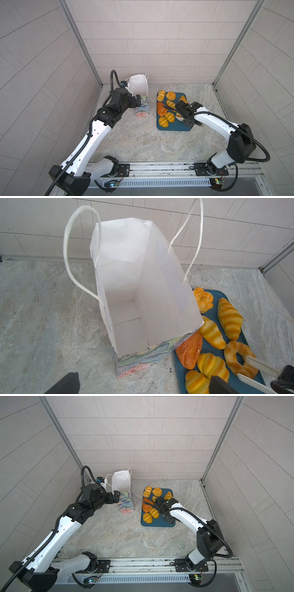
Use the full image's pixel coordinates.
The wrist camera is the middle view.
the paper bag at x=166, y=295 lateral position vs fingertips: 4.7cm right.
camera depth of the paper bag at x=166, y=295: 29.1cm.
